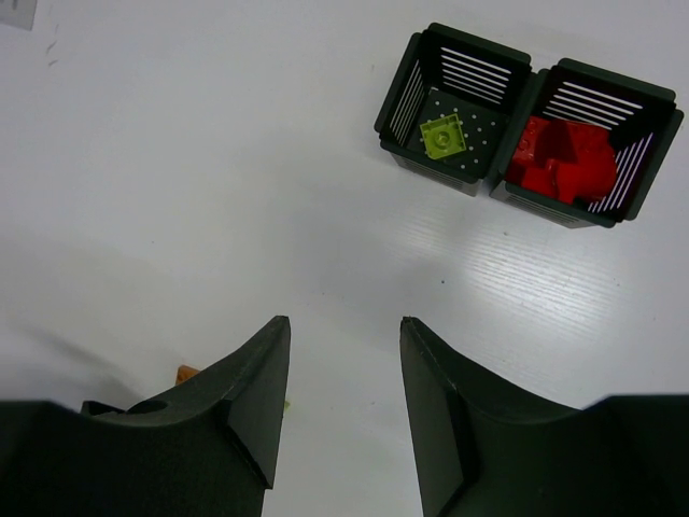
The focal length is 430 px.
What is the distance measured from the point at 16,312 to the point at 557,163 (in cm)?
58.7

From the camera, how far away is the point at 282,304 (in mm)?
417

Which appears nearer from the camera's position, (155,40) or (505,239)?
(505,239)

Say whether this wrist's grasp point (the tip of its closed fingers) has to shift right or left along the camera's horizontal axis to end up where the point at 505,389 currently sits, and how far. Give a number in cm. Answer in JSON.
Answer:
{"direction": "right", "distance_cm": 3.3}

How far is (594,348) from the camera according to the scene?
1.164 feet

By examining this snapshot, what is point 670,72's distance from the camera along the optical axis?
1.093 ft

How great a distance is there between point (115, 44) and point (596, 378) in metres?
0.574

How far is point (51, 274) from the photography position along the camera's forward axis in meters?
0.479

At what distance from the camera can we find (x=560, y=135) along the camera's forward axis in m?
0.309

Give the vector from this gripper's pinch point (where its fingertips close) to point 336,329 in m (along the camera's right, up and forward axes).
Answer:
(-0.012, -0.041, 0.257)

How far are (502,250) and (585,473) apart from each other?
34.7 centimetres

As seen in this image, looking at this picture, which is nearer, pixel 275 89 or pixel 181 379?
pixel 275 89

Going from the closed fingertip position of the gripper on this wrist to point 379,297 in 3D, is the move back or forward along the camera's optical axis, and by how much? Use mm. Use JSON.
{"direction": "forward", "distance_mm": 246}

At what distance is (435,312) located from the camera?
384 mm

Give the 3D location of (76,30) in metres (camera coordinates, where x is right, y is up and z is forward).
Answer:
(-0.300, 0.254, 0.457)

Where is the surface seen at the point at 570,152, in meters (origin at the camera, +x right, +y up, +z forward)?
(0.154, 0.079, 0.297)

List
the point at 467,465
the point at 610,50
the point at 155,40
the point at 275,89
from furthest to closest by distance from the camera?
the point at 155,40, the point at 275,89, the point at 610,50, the point at 467,465

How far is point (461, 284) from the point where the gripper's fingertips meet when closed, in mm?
249

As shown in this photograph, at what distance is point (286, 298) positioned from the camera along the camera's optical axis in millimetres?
416

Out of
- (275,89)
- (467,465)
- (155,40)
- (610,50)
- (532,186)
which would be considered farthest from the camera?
(155,40)

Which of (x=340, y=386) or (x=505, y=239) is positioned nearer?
(x=505, y=239)

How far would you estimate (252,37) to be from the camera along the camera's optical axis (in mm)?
411

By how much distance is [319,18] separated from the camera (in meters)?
0.395

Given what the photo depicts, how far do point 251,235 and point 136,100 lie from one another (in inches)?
7.65

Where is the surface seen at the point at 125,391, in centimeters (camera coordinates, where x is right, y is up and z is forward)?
(-25.1, -14.1, 46.4)

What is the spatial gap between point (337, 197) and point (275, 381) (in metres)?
0.298

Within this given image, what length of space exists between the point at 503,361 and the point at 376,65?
29.0cm
